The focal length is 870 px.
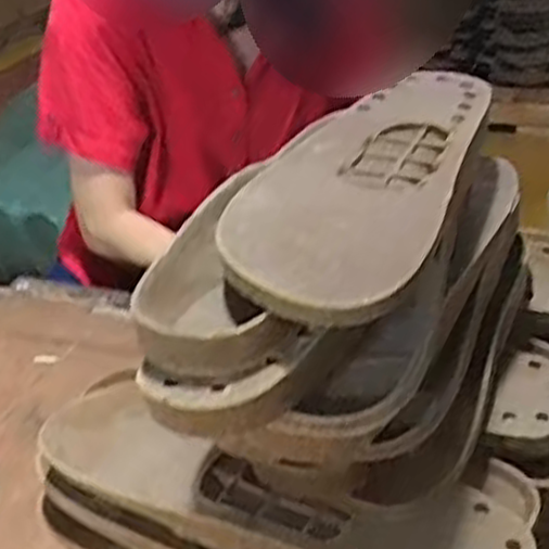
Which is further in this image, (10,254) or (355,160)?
(10,254)

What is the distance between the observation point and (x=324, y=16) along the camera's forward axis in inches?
49.12

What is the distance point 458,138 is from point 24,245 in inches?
59.83

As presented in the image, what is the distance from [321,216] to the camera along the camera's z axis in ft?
1.24

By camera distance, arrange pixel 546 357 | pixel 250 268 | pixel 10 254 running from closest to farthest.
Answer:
pixel 250 268, pixel 546 357, pixel 10 254

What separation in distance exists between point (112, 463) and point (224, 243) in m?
0.15

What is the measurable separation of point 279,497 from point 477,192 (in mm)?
215

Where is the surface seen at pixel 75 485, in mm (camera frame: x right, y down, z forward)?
(-102, 109, 447)

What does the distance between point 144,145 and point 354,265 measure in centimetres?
73.8

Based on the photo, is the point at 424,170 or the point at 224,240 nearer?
the point at 224,240

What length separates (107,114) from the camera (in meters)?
0.99

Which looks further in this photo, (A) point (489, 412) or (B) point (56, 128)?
(B) point (56, 128)

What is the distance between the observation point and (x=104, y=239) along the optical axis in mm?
1028

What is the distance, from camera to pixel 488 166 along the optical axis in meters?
0.51

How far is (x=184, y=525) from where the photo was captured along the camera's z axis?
0.42m

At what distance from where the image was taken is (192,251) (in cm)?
39.2

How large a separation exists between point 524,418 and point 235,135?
2.207 feet

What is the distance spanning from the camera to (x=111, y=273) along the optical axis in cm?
111.3

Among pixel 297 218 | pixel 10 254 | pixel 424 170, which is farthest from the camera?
pixel 10 254

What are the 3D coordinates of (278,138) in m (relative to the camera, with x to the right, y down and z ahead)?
(0.005, -0.164, 1.060)

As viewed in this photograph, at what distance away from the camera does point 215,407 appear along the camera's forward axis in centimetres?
32.4

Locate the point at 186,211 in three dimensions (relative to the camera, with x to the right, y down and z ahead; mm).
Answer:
(-106, -76, 1050)

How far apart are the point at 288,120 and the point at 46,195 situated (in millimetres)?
841
